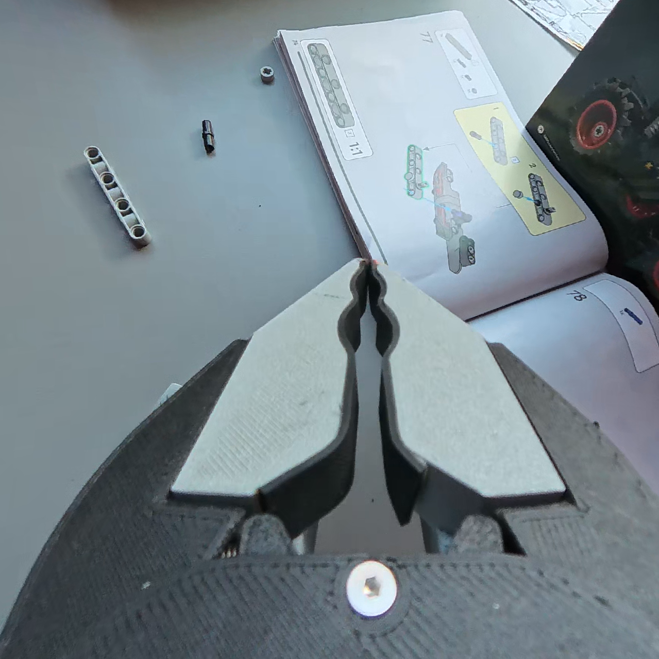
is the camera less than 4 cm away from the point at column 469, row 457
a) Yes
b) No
b) No
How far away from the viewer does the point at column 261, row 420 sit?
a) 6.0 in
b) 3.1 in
b) 3.1 in
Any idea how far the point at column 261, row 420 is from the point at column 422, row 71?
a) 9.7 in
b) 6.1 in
a) 9.7 in
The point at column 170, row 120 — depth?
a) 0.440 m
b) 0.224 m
b) 0.224 m
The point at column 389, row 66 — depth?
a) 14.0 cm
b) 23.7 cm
b) 23.7 cm
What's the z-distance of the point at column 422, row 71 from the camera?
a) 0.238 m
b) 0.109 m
a) 0.238 m
